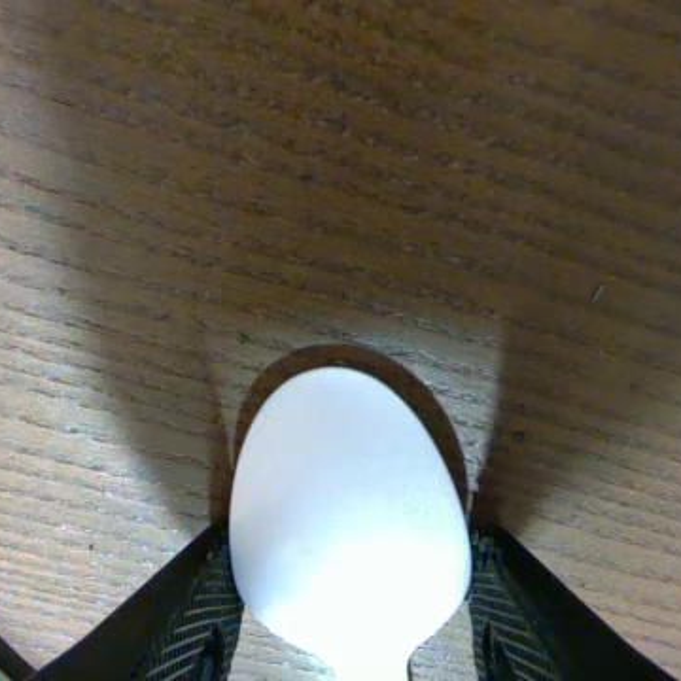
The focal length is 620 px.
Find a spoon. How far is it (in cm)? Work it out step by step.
Location: (349, 536)
Edges: (241, 450), (462, 597)
Size in the image = sqrt((462 - 241)^2 + (597 - 450)^2) = 265 px
Physical size ≈ 3.8 cm
Depth = focal length * physical size / size in the image = 620 * 3.8 / 265 = 8.9 cm
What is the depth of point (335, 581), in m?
0.085
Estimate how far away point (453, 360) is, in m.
0.079
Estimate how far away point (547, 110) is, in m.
0.064
